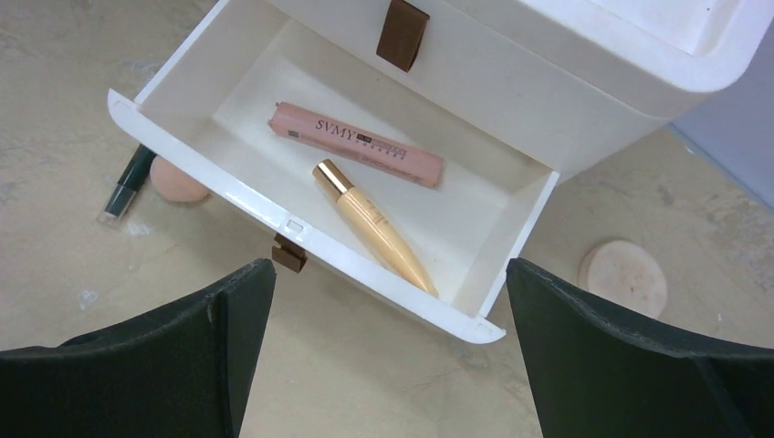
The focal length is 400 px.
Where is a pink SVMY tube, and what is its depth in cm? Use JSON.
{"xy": [297, 123], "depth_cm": 28.9}
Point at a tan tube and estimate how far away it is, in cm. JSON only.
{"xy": [374, 228], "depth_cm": 27.9}
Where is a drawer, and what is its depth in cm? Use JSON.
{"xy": [251, 61], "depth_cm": 30.1}
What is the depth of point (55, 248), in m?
0.343
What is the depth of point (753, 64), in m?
0.374
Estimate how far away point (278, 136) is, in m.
0.301
